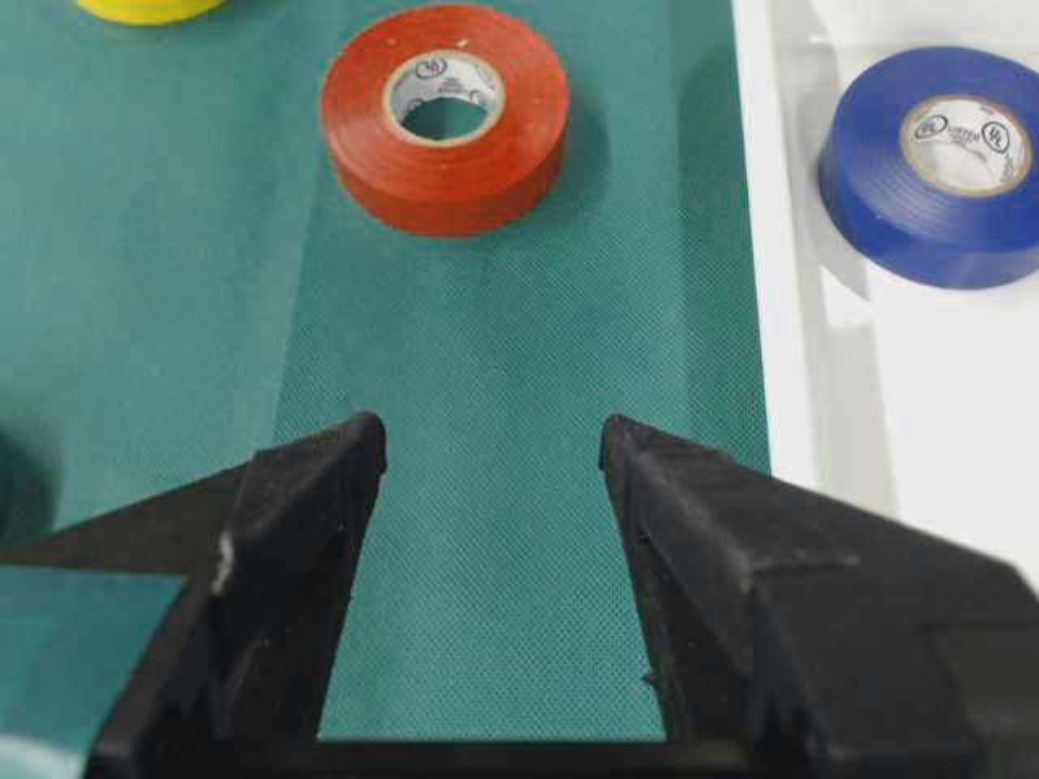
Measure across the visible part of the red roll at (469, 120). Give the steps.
Real span ≈ 7.1 cm
Endpoints: (322, 120), (565, 120)
Apparent span = 565 - 322 = 243 px
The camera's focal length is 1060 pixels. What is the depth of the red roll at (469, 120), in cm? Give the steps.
Distance = focal length × real span / apparent span = 1060 × 7.1 / 243 = 31.0 cm
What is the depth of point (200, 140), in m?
0.333
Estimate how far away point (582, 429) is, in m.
0.289
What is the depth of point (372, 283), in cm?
31.0
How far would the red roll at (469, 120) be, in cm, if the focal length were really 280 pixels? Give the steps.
Distance = focal length × real span / apparent span = 280 × 7.1 / 243 = 8.2 cm
